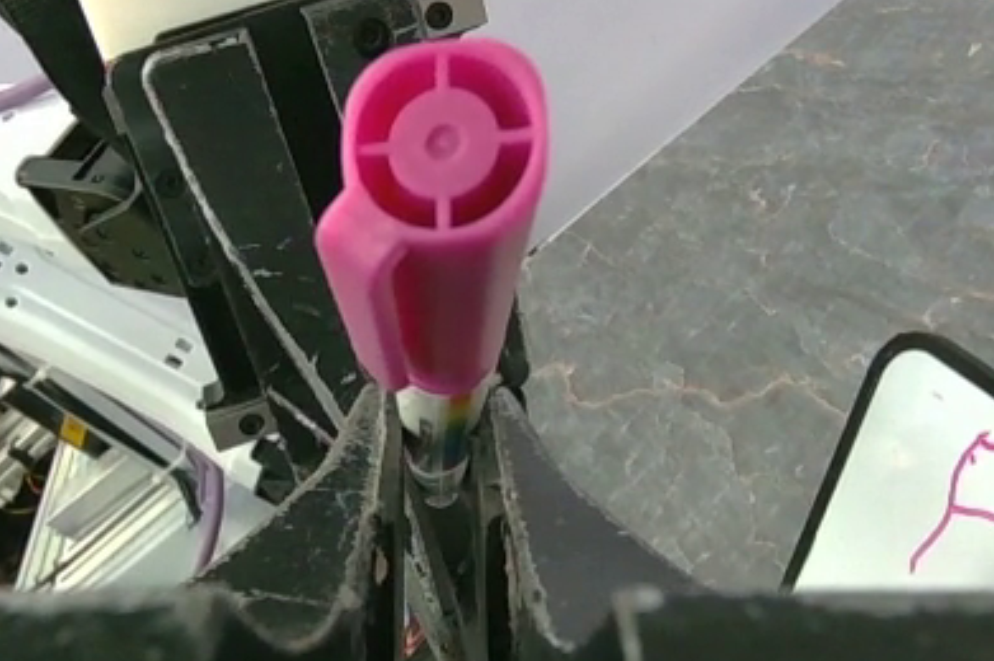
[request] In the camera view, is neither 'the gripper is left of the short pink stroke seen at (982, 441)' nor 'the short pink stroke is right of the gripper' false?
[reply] yes
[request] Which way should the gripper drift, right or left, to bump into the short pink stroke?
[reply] right
